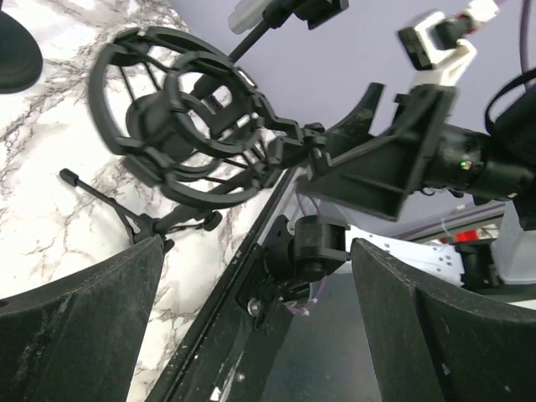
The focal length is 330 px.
> What left-right shift would put the TCP in line with the round-base stand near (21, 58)? Tell me briefly.
I'd say 281 millimeters left.
> After going 100 millimeters forward, am I still short of the round-base stand? True or false?
true
